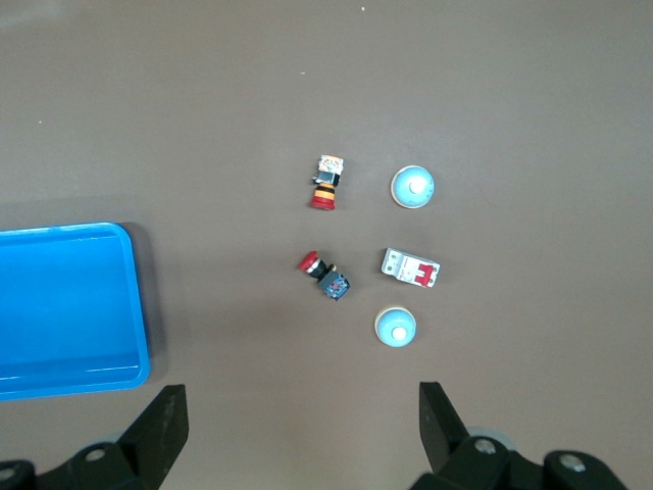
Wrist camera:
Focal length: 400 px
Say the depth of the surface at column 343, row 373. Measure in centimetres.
64.5
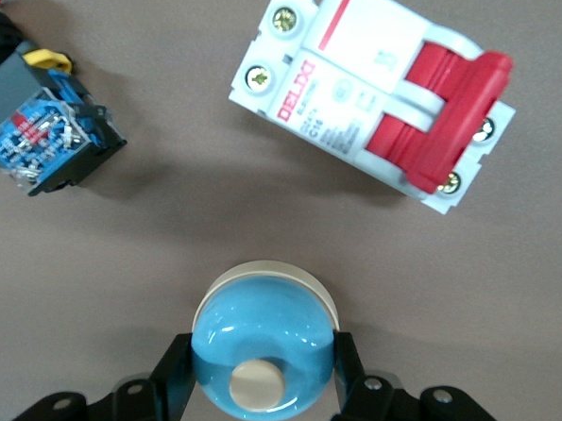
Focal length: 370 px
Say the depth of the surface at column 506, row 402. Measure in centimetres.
16.2
